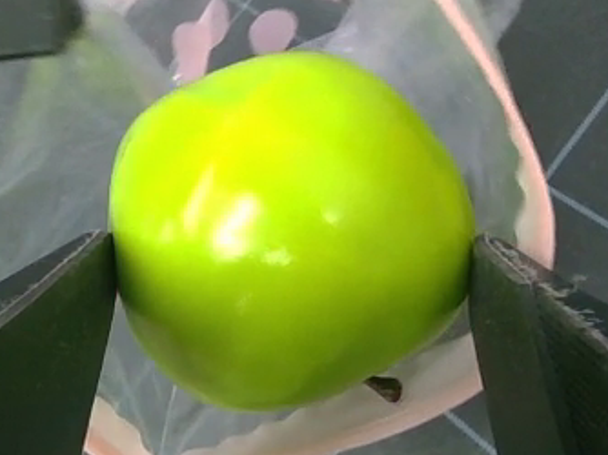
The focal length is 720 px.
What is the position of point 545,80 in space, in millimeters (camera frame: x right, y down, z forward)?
(117, -71, 341)

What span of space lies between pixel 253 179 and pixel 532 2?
28.1cm

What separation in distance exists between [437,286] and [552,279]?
25mm

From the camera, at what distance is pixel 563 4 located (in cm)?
34.8

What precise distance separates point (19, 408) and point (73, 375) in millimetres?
22

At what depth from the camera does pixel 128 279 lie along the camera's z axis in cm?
14.0

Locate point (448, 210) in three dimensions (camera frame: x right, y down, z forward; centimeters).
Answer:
(2.8, -0.4, 14.0)

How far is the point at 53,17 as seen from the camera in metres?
0.114

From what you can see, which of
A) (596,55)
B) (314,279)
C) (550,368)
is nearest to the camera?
(550,368)

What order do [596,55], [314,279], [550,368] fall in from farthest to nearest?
[596,55] > [314,279] > [550,368]

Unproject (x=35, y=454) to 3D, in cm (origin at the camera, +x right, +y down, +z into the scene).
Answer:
(-4.0, 3.3, 10.7)

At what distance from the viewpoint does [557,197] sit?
1.063 feet

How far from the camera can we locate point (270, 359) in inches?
5.20

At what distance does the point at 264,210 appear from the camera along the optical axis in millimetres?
126

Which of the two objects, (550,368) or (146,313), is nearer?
(550,368)

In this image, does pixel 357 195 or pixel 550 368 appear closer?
pixel 550 368

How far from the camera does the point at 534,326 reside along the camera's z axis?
109 mm

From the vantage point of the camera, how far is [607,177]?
1.042ft

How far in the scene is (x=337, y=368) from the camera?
0.137 meters

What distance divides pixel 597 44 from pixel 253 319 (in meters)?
0.276

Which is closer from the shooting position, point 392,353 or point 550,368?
point 550,368

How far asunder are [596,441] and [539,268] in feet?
0.137

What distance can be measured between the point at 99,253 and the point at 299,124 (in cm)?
4.5
